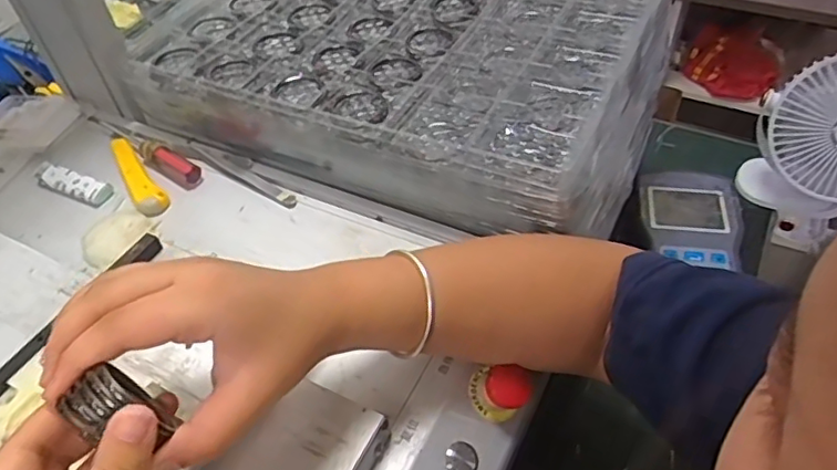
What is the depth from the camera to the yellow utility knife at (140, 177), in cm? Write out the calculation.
Edge pixels: (111, 140), (163, 213)
Actual span parallel to the image plane ≈ 8.0 cm
Span in pixels = √((163 − 111)² + (213 − 140)²) = 90 px
Focal length ≈ 630 px
Distance from the camera = focal length × actual span ÷ span in pixels = 630 × 8.0 ÷ 90 = 56.0 cm
